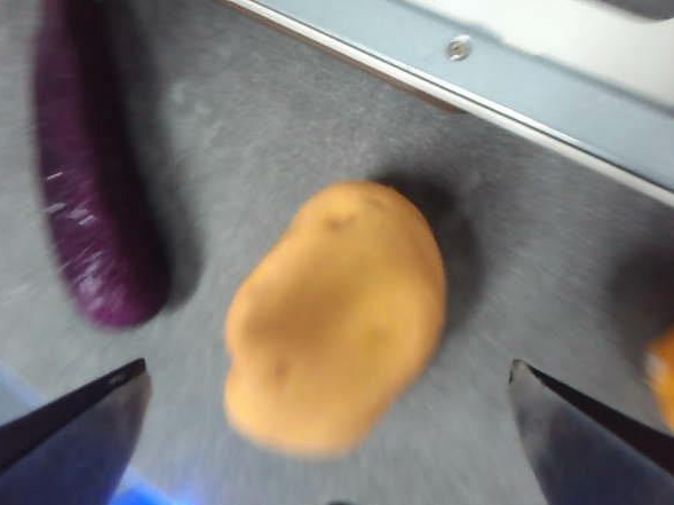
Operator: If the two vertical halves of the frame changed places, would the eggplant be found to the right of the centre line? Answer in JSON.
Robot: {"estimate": "yes"}
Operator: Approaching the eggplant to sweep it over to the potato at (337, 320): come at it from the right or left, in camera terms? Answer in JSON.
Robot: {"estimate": "left"}
